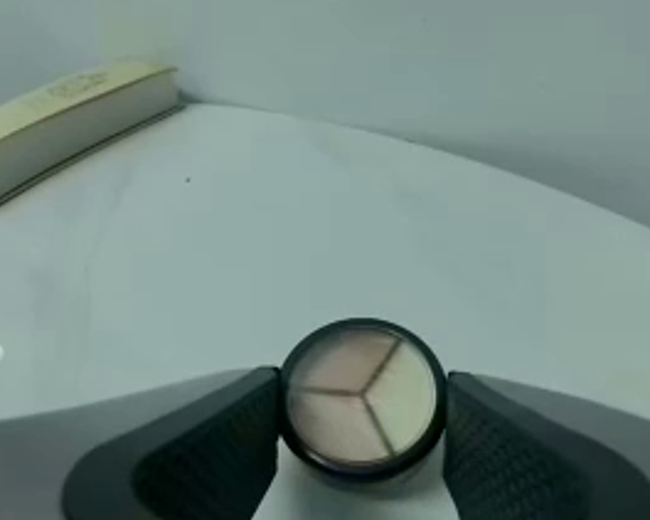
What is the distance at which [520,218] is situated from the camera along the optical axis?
7.84 inches

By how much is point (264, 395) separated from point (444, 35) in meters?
0.234

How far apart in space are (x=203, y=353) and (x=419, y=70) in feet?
0.731

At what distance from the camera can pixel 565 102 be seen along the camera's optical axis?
19.7 centimetres

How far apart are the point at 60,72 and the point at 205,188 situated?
48.4cm

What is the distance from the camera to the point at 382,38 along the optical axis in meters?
0.232

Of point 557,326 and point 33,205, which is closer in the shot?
point 557,326

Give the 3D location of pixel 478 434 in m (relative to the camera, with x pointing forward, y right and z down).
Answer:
(0.081, 0.035, 0.042)

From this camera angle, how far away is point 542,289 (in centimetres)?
16.2

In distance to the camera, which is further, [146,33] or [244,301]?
[146,33]

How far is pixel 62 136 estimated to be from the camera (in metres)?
0.282

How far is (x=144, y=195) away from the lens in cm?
25.1

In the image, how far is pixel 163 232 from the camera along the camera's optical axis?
0.718 ft

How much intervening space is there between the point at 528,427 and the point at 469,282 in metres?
0.113

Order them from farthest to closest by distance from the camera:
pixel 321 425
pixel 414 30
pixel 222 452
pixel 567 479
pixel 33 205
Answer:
1. pixel 33 205
2. pixel 414 30
3. pixel 321 425
4. pixel 222 452
5. pixel 567 479

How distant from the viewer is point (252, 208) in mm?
230

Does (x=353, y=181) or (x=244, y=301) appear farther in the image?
(x=353, y=181)

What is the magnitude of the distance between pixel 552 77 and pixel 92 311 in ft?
0.978

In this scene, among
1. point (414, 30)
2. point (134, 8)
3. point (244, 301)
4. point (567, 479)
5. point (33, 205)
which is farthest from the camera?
point (134, 8)

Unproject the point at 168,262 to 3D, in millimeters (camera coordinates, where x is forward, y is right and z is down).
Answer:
(201, -85, 3)

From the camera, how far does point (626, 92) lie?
17.1cm

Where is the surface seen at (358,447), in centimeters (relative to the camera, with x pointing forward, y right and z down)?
(10.1, 0.8, 5.2)

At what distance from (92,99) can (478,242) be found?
0.332 meters
